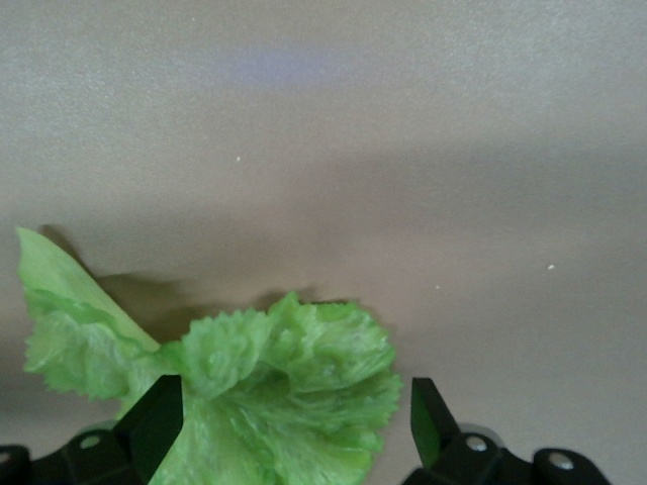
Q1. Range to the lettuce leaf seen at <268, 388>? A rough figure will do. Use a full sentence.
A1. The distance from the camera to the lettuce leaf seen at <268, 388> is 6 in.

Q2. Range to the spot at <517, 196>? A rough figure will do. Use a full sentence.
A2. The distance from the camera to the spot at <517, 196> is 6 in.

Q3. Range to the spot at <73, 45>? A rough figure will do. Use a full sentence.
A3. The distance from the camera to the spot at <73, 45> is 5 in.

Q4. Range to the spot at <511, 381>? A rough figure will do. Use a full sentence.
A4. The distance from the camera to the spot at <511, 381> is 7 in.

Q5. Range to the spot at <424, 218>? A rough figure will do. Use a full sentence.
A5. The distance from the camera to the spot at <424, 218> is 6 in.

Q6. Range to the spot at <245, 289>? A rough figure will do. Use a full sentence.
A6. The distance from the camera to the spot at <245, 289> is 6 in.

